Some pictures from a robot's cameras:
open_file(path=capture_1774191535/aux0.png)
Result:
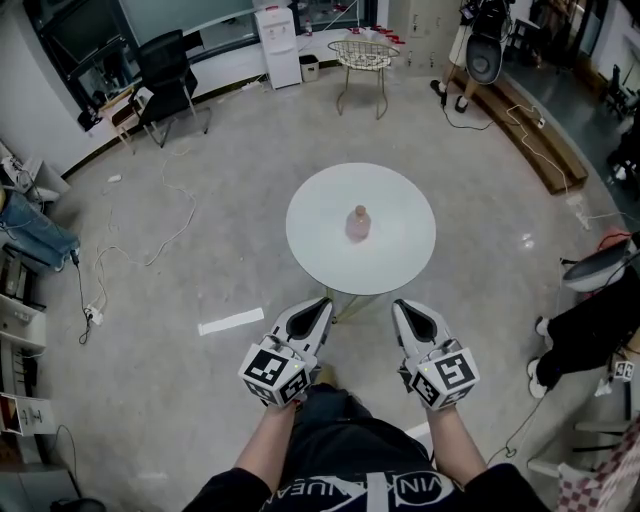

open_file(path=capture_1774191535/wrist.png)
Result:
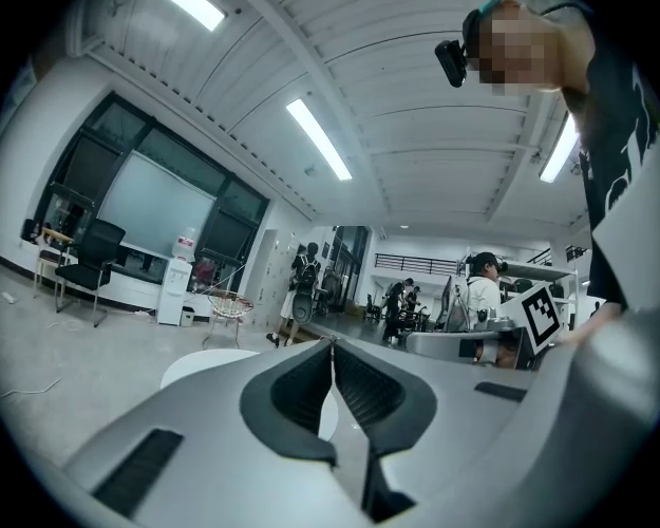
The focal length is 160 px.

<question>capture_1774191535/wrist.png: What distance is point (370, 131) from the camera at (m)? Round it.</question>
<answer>The depth is 1.6 metres.</answer>
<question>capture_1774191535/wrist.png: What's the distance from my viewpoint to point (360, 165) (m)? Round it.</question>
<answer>It's about 2.2 metres away.</answer>
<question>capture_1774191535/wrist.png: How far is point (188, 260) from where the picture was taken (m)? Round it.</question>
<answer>About 1.7 metres from the camera.</answer>
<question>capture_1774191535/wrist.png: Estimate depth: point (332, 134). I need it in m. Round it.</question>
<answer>Roughly 1.7 metres from the viewpoint.</answer>
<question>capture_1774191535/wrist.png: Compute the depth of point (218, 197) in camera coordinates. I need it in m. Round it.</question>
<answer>Estimated at 2.4 metres.</answer>
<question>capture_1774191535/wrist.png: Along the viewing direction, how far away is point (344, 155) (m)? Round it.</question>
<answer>2.0 metres.</answer>
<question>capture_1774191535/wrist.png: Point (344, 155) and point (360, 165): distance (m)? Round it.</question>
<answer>0.3 metres or so.</answer>
